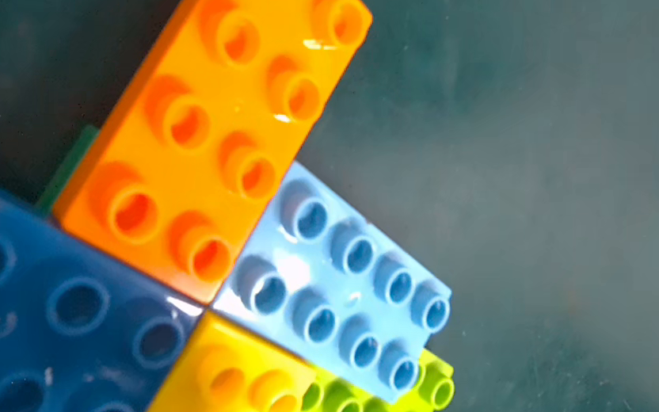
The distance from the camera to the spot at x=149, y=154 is 85 mm.
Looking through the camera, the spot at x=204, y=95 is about 88 mm away.
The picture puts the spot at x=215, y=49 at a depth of 87 mm.
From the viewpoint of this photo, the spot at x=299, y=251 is 109 mm away.
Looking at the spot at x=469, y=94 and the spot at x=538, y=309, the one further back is the spot at x=538, y=309.
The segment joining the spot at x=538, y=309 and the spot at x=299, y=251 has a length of 128 mm.
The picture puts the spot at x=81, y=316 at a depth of 81 mm.
